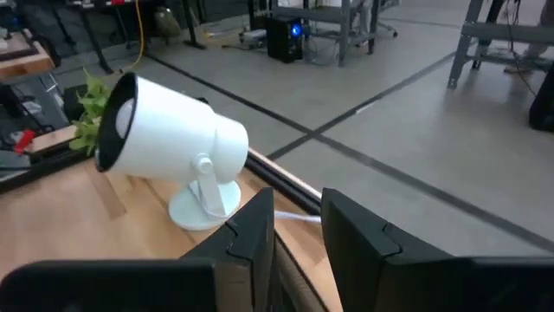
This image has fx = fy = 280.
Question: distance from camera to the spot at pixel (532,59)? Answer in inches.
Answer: 84.6 inches.

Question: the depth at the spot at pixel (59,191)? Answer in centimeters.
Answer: 46.3 centimeters.

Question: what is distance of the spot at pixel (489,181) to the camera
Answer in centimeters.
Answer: 155.8 centimeters.

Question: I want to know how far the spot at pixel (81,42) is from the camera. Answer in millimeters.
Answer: 4176 millimeters.

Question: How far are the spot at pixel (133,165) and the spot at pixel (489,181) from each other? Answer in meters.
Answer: 1.854 meters.

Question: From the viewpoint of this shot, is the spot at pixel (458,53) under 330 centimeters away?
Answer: Yes.

